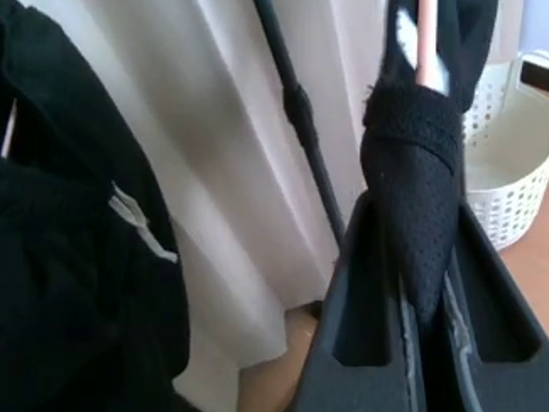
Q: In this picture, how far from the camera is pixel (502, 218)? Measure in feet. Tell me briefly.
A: Around 4.0 ft.
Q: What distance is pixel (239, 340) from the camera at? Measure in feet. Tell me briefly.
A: Roughly 4.1 ft from the viewpoint.
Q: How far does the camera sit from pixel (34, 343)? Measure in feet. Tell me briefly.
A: Estimated at 1.2 ft.
